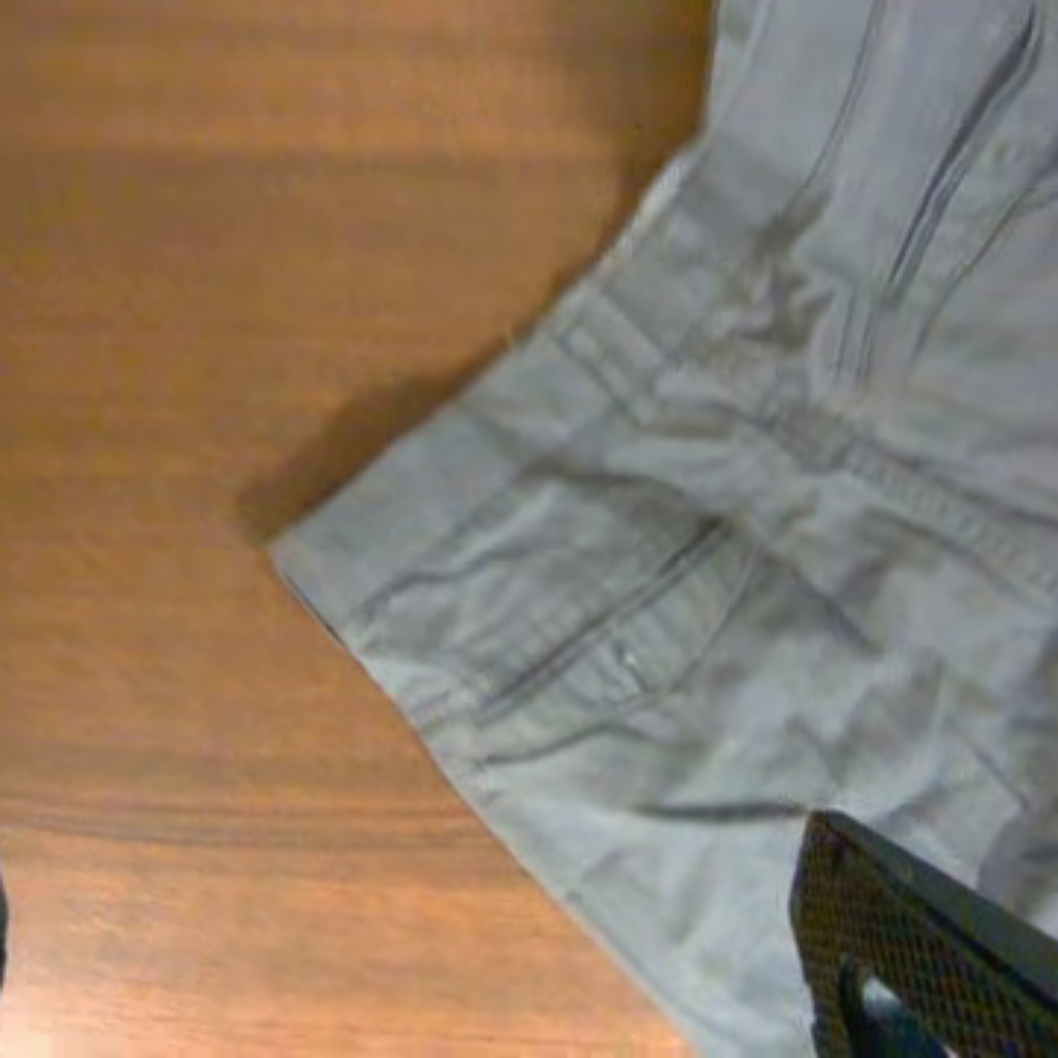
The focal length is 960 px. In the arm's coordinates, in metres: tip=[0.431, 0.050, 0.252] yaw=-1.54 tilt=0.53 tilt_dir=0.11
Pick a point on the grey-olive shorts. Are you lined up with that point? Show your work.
Grey-olive shorts: pixel (856, 539)
Going straight down, the gripper lands at: (434, 671)
Offset right in the picture ≈ 0.155 m
Offset up in the picture ≈ 0.049 m
Picture right, in the arm's axes = (cos(yaw), sin(yaw)) = (cos(-1.54), sin(-1.54)) = (0.031, -1.000)
Picture up, in the arm's axes = (-sin(yaw), cos(yaw)) = (1.000, 0.031)
Move = offset right × picture right + offset up × picture up = 0.155 × (0.031, -1.000) + 0.049 × (1.000, 0.031) = (0.054, -0.153) m
New position = tip + move = (0.431, 0.050) + (0.054, -0.153) = (0.485, -0.103) m
Distance to move = √(0.054² + (-0.153)²) = 0.162 m
Lined up (within 0.02 m)? 0.162 ≥ 0.02, so no
